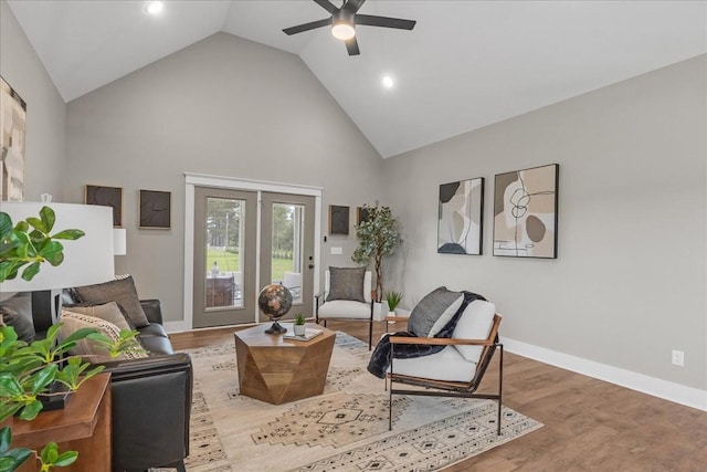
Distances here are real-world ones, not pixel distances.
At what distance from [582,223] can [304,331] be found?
3.07m

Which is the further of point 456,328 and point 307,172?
point 307,172

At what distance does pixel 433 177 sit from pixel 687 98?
309 cm

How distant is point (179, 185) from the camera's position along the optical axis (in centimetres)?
510

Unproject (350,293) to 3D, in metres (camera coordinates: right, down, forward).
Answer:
(-0.04, 0.78, 5.01)

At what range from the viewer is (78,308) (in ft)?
7.97

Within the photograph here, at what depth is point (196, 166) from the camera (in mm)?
5199

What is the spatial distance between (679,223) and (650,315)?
853 mm

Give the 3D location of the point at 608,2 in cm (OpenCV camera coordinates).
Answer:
(212, -194, 308)

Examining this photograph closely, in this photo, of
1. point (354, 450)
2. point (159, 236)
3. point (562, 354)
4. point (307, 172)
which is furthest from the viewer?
point (307, 172)

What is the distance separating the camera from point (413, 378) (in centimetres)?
265

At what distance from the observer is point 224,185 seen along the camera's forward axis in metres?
5.38

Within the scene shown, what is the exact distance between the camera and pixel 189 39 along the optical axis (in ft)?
16.1

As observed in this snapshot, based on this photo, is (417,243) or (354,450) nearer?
(354,450)

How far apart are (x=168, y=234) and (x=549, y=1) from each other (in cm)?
505

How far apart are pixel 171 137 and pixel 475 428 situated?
4924 millimetres

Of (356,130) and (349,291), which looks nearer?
(349,291)

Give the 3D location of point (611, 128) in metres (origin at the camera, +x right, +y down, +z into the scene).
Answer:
(2.57, -1.07, 3.69)

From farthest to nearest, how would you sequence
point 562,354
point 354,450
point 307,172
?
1. point 307,172
2. point 562,354
3. point 354,450

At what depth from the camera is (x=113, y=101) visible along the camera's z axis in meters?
4.68

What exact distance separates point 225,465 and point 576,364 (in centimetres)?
354

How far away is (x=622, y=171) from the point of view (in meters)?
3.59

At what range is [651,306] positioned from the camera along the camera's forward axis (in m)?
3.36
